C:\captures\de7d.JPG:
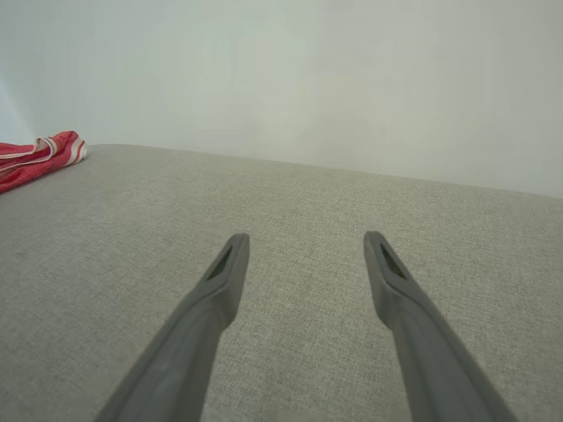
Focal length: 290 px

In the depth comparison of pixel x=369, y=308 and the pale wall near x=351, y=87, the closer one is pixel x=369, y=308.
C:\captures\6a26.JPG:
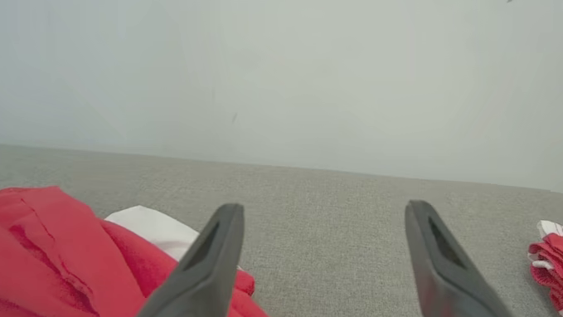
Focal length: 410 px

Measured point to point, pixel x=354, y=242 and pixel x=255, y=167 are 18.5 cm apart.
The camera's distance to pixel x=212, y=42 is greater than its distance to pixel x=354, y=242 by 28.4 cm.
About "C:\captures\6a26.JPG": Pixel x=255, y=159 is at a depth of 68.2 cm.
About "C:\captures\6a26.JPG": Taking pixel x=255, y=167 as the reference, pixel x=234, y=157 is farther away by 19.9 cm.
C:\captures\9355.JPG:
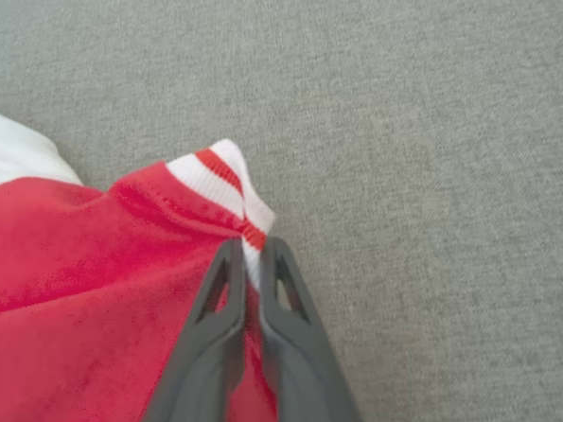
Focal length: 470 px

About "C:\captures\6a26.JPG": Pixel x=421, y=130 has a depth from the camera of 61.9 cm.
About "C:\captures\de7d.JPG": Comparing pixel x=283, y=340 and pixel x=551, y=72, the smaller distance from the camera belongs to pixel x=283, y=340.
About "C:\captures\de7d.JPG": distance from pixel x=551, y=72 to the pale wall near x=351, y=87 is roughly 26.9 cm
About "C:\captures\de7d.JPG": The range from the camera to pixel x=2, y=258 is 25.7 cm.
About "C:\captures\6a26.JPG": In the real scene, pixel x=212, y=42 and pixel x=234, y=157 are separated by 17.8 cm, point to point.
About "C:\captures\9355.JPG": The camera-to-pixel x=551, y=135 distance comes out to 16.2 cm.
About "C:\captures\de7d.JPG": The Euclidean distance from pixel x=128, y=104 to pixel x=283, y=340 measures 73.9 cm.
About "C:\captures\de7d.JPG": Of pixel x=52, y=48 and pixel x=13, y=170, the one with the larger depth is pixel x=52, y=48.
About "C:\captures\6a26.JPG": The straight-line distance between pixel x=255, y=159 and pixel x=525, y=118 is 43.3 cm.
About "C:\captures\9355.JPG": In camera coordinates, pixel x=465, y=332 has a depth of 13.5 cm.
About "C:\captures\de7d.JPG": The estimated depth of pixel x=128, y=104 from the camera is 71.9 cm.
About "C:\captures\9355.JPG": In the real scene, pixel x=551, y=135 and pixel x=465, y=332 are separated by 7.8 cm, point to point.
